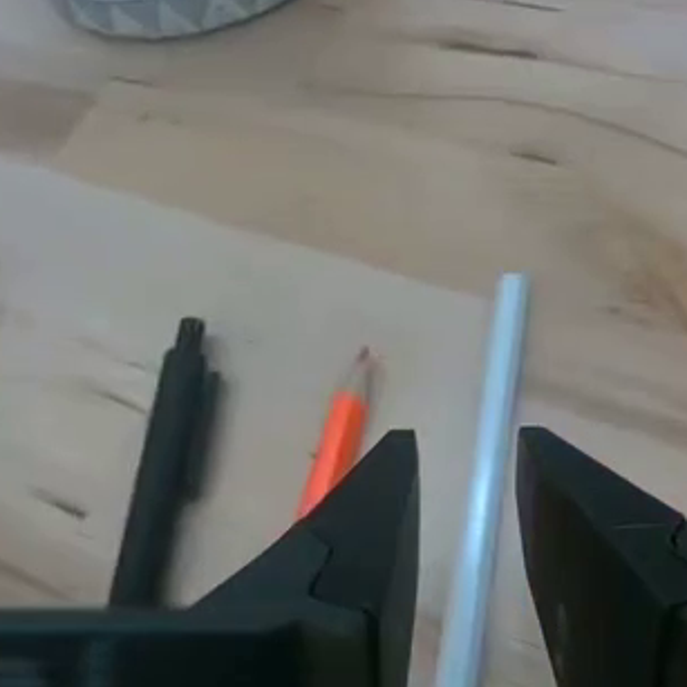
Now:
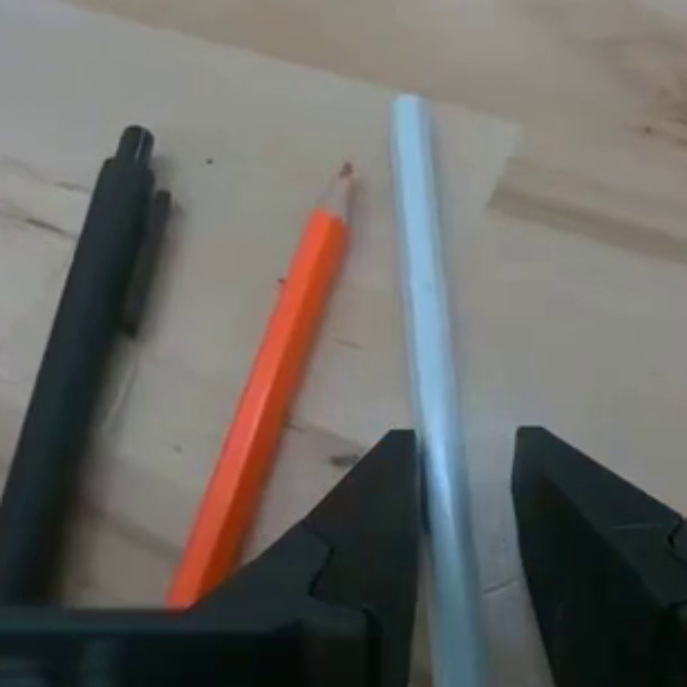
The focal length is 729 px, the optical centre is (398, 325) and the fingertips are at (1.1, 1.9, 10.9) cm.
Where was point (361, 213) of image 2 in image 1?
[376, 393]
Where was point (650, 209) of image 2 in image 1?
[615, 383]
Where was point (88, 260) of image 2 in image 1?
[157, 431]
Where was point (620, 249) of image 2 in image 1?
[592, 419]
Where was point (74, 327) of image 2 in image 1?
[151, 485]
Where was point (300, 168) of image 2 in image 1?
[327, 352]
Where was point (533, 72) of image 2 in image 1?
[518, 257]
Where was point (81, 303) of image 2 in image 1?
[155, 465]
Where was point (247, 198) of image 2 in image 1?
[283, 377]
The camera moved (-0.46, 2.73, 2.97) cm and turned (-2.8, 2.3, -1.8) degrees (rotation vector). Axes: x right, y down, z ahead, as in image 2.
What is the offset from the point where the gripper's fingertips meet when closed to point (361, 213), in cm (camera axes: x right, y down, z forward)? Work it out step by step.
Same point in image 1: (376, 393)
Lens distortion: small
Corrected for the turn = (376, 393) rotated by (2.8, -2.3, 1.8) degrees = (345, 356)
Disparity in y = 356 − 213 = 143 px
Pixels from centre = 356 − 325 = 31 px
Depth = (focal length × move down − pixels from centre × move ahead) / disparity = (729 × 2.73 − 31 × 2.97) / 143 = (1990.17 − 92.07) / 143 = 1898.1 / 143 = 13.3 cm
Right of the camera = (x − centre x) × depth / focal length = (361 − 398) × 13.3 / 729 = -0.7 cm
Down from the camera = (y − centre y) × depth / focal length = (213 − 325) × 13.3 / 729 = -2.0 cm
From the fingertips = (right, down, depth) − fingertips = (-0.7, -2.0, 13.3) − (1.1, 1.9, 10.9) = (-1.8, -3.9, 2.4) cm
Would the fingertips close on that exact spot? no
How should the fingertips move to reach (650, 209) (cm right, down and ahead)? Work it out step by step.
Same point in image 1: (615, 383)
Lens distortion: small
Corrected for the turn = (615, 383) rotated by (2.8, -2.3, 1.8) degrees = (582, 353)
Disparity in y = 353 − 209 = 144 px
Pixels from centre = 353 − 325 = 28 px
Depth = (focal length × move down − pixels from centre × move ahead) / disparity = (729 × 2.73 − 28 × 2.97) / 144 = (1990.17 − 83.16) / 144 = 1907.01 / 144 = 13.2 cm
Right of the camera = (x − centre x) × depth / focal length = (650 − 398) × 13.2 / 729 = 4.6 cm
Down from the camera = (y − centre y) × depth / focal length = (209 − 325) × 13.2 / 729 = -2.1 cm
From the fingertips = (right, down, depth) − fingertips = (4.6, -2.1, 13.2) − (1.1, 1.9, 10.9) = (3.5, -4.0, 2.3) cm
Would the fingertips close on that exact spot? no
